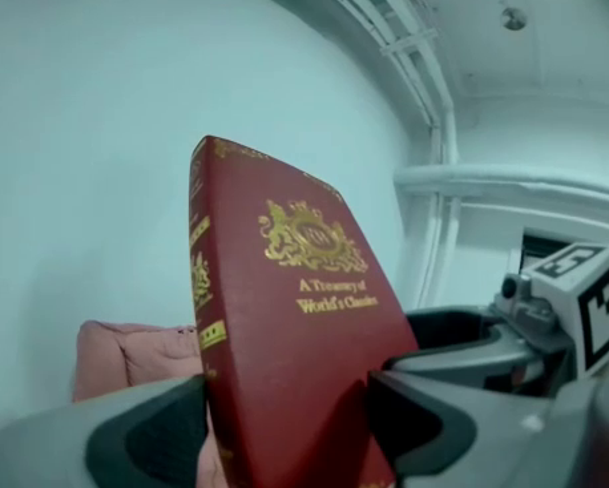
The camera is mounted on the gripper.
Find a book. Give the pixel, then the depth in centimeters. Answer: (294, 392), 6.6 centimetres
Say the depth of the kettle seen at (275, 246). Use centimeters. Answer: Not in the image
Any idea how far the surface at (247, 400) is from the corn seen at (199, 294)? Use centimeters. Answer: Not in this picture
